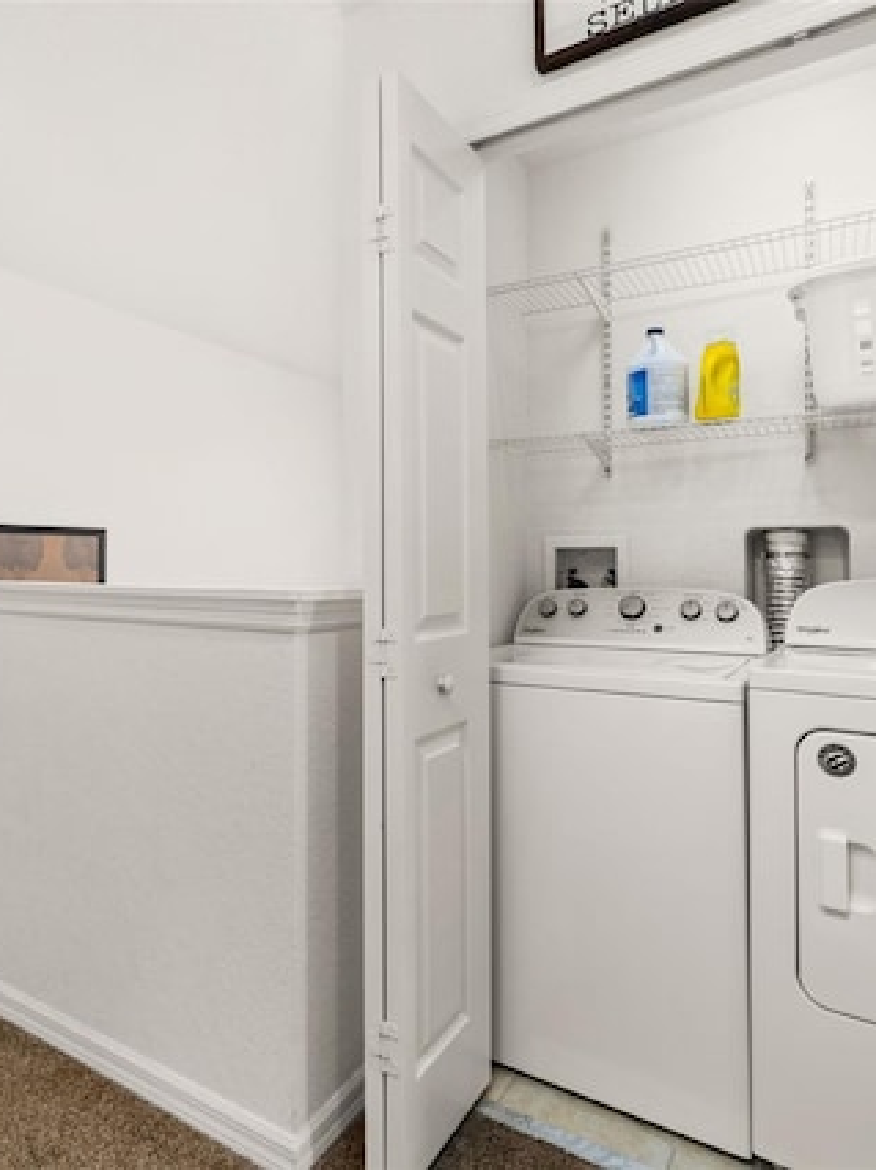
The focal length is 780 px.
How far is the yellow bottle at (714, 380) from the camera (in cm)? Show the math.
Edges: (717, 339), (717, 423)
Real size ≈ 20.9 cm
Size in the image = 423 − 339 = 84 px
Distance = focal length × real size / size in the image = 780 × 20.9 / 84 = 194.1 cm
